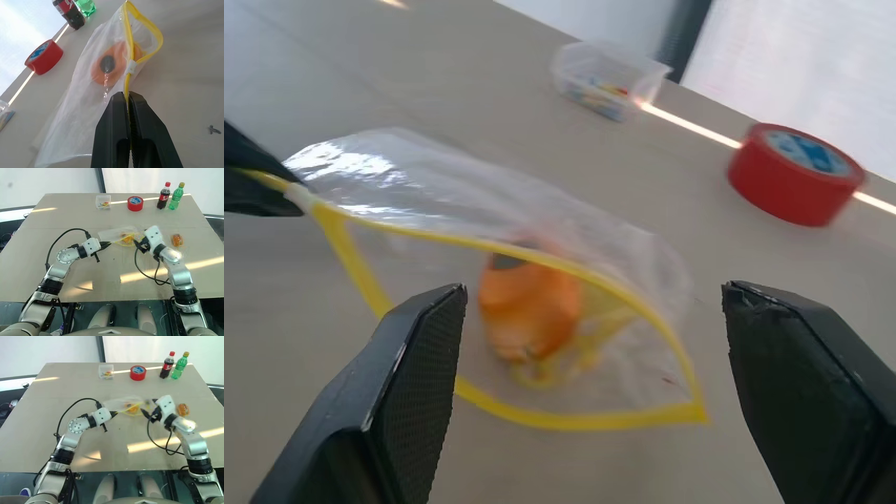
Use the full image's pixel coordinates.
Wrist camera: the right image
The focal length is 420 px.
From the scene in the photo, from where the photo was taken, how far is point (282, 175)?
148mm

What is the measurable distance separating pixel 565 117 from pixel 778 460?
37.6 cm

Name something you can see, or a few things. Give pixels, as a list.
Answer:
- clear plastic bag (488, 209)

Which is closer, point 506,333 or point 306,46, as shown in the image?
point 506,333

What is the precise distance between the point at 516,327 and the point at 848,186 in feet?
1.051

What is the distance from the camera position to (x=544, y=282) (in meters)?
0.170

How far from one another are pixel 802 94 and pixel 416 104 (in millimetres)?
613

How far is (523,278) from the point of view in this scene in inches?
6.73

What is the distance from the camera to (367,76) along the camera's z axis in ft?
1.200

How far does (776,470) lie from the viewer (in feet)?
0.244

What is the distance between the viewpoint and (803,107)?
65.7cm

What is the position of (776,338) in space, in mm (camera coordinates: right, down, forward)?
(41, 16, 75)

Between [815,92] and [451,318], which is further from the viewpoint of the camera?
[815,92]

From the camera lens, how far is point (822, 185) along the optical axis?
33.7 centimetres

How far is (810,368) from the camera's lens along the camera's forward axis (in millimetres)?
66

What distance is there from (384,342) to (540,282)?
0.340 feet

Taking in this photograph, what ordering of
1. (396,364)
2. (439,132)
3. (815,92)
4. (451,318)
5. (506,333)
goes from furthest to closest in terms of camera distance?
(815,92)
(439,132)
(506,333)
(451,318)
(396,364)

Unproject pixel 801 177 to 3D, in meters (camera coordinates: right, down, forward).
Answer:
(0.206, -0.063, 0.339)
